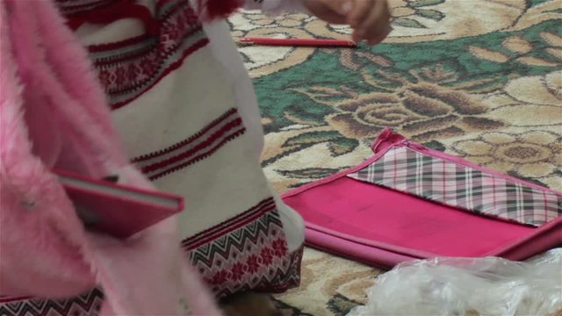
**Question:** Let me know the depth of the pink pencil. In cm, please.
**Answer:** approximately 228 cm

**Question:** Give me the depth of the spot at pixel (514, 110). In cm, please.
**Answer:** approximately 199 cm

**Question:** what is distance of the pink book cover to the camera
In cm, please.
**Answer:** approximately 119 cm

**Question:** Work out how far the spot at pixel (278, 96) is from the camera's viewpoint. In cm, please.
**Answer:** approximately 208 cm

**Question:** Tell me the distance from the viewpoint to the spot at pixel (493, 103). In cm, please.
**Answer:** approximately 202 cm

